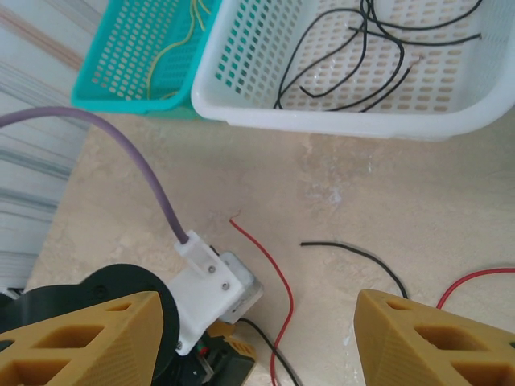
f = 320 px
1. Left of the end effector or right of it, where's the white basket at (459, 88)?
Easy: right.
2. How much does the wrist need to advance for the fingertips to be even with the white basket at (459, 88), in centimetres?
That'd be 22.4 cm.
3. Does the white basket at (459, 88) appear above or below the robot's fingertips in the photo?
In the photo, the white basket at (459, 88) is above the robot's fingertips.
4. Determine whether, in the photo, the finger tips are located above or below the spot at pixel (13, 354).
The finger tips appear above the spot at pixel (13, 354) in the photo.
